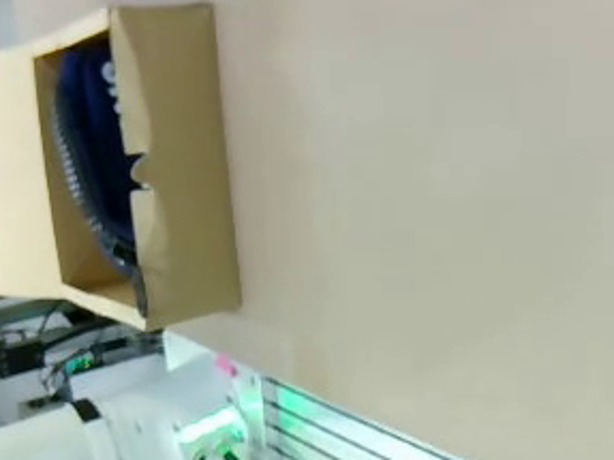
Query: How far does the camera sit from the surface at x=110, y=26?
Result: 56.2 cm
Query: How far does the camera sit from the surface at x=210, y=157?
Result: 61.6 cm
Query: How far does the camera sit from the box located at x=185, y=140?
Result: 60.5 cm
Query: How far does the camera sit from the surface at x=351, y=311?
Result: 51.3 cm
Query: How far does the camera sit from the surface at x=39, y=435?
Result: 81.2 cm
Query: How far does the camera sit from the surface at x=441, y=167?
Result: 43.0 cm
